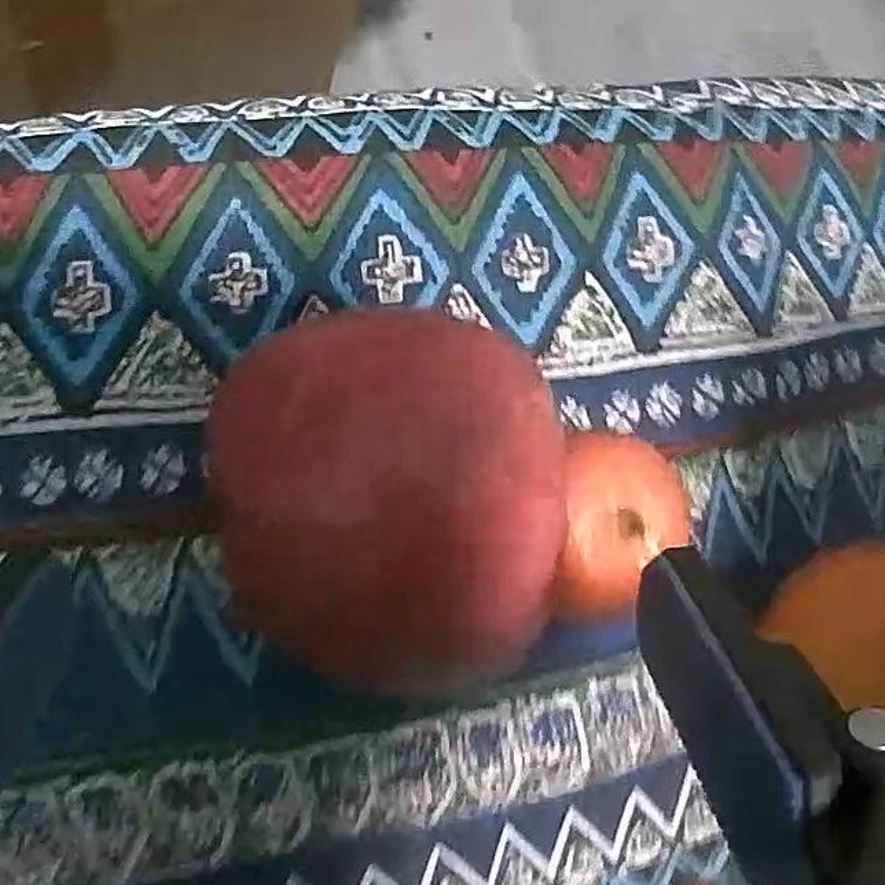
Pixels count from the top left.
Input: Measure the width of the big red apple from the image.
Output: 62 mm
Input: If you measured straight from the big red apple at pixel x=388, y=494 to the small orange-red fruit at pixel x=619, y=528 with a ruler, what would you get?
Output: 61 mm
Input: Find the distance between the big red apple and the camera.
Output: 132 mm
